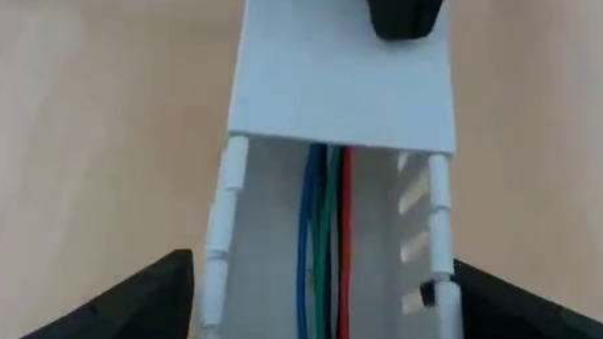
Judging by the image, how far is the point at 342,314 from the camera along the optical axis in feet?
0.377

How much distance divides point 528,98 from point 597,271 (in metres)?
0.075

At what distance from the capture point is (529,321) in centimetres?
7.1

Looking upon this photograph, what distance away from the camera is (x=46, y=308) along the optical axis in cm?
13.0

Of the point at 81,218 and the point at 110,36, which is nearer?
the point at 81,218

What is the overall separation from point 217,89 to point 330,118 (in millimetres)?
95

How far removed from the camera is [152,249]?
0.142 meters

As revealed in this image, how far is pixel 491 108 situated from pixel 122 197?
0.152 metres

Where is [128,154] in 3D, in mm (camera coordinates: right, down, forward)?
(-65, -5, 158)

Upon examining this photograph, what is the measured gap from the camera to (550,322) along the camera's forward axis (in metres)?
0.070

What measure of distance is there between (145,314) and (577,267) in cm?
15.1

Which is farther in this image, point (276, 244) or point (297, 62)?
point (276, 244)

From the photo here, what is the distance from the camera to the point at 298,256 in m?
0.122

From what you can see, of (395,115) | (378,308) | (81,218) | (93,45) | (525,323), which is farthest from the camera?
(93,45)

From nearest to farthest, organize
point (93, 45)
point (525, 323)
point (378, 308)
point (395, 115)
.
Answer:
point (525, 323) < point (395, 115) < point (378, 308) < point (93, 45)

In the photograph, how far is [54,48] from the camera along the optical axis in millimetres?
178

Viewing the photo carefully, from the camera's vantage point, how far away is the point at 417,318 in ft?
0.328

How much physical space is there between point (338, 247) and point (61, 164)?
0.108 m

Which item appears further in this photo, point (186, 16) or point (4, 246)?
point (186, 16)

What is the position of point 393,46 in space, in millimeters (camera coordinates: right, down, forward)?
(21, -28, 103)

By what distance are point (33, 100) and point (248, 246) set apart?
0.112 metres

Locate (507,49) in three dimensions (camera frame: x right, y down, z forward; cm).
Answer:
(9.2, -5.4, 20.1)

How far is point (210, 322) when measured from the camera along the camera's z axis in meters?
0.076
